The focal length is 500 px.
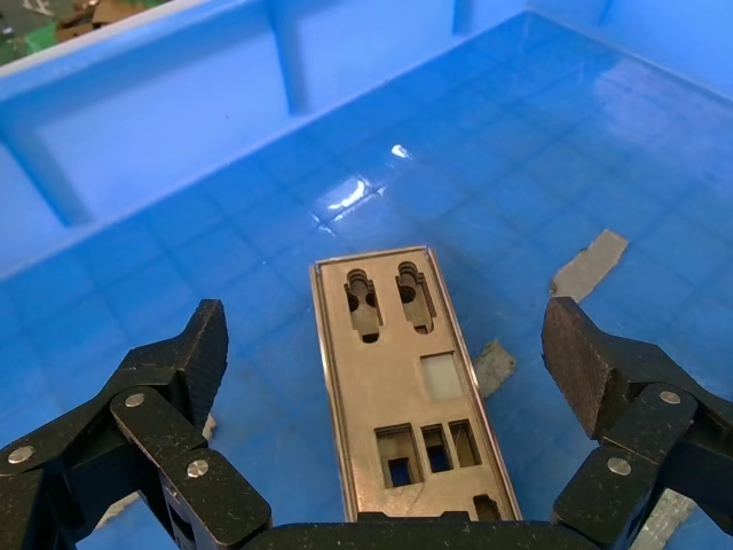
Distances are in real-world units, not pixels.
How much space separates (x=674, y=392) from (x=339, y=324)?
0.096m

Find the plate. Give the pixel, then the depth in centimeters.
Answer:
[400, 378], 15.6 centimeters

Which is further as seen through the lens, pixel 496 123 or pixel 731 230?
pixel 496 123

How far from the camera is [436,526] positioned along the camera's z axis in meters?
0.070

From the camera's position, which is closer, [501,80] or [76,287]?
[76,287]

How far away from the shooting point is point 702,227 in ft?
0.720

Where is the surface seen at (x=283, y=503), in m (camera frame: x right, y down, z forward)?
(-0.026, 0.071, 0.153)

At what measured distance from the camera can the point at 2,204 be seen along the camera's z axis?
18.3cm

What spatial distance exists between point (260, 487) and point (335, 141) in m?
0.166

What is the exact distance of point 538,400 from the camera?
0.173m

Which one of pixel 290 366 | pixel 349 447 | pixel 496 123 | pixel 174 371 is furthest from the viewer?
pixel 496 123

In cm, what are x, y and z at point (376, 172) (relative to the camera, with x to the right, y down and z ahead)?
(0.4, -4.9, 23.9)

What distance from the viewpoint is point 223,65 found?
0.210m

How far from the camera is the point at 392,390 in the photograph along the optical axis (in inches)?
6.06

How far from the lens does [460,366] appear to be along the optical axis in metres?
0.160

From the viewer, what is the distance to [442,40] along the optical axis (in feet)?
0.949

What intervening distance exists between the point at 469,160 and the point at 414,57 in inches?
3.19

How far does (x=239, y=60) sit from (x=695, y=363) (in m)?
0.216
